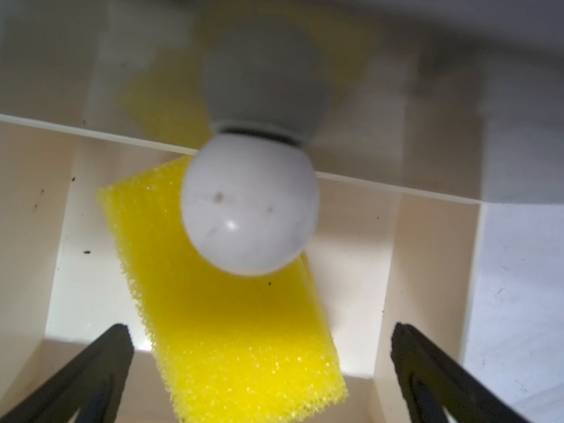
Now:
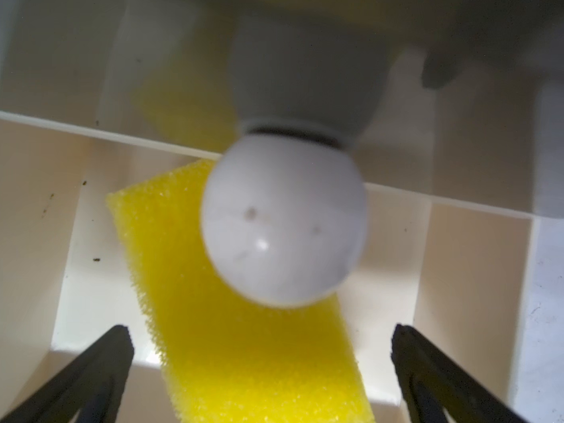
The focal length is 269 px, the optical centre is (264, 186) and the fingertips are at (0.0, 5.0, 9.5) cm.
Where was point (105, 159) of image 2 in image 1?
[93, 156]
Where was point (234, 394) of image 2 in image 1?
[219, 367]
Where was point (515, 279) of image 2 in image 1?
[464, 257]
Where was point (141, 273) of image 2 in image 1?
[130, 261]
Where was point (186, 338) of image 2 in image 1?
[174, 319]
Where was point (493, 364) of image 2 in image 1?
[447, 333]
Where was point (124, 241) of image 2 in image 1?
[113, 232]
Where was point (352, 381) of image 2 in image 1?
[325, 351]
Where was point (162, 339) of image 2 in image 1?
[152, 321]
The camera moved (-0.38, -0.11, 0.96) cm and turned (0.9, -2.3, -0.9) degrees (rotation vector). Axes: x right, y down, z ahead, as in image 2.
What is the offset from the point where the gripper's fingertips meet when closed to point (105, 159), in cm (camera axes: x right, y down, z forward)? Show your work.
Match in image 1: (93, 156)
Lens distortion: small
Corrected for the turn = (93, 156) rotated by (-0.9, 2.3, 0.9) degrees = (109, 158)
Disparity in x = 109 - 105 = 4 px, too small to triangulate
Estimated depth ≈ 13.8 cm
Right of the camera = (x - centre x) × depth / focal length = (105 - 264) × 13.8 / 269 = -8.2 cm
Down from the camera = (y - centre y) × depth / focal length = (159 - 186) × 13.8 / 269 = -1.4 cm
Offset = (right, down, depth) - fingertips = (-8.2, -1.4, 13.8) - (0.0, 5.0, 9.5) = (-8.2, -6.4, 4.3) cm
Between the fingers? no
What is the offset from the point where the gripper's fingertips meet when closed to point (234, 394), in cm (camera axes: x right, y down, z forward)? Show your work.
Match in image 1: (219, 367)
Lens distortion: small
Corrected for the turn = (219, 367) rotated by (-0.9, 2.3, 0.9) degrees = (227, 371)
Disparity in y = 371 - 394 = -23 px
Pixels from centre = 371 - 186 = 185 px
Depth = (focal length × move down - pixels from centre × move ahead) / disparity = (269 × (-0.11) - 185 × 0.96) / (-23) = (-29.59 - 177.6) / (-23) = -207.19 / (-23) = 9.0 cm
Right of the camera ≈ -1.0 cm
Down from the camera ≈ 6.5 cm
Offset = (right, down, depth) - fingertips = (-1.0, 6.5, 9.0) - (0.0, 5.0, 9.5) = (-1.0, 1.5, -0.5) cm
Between the fingers? maybe
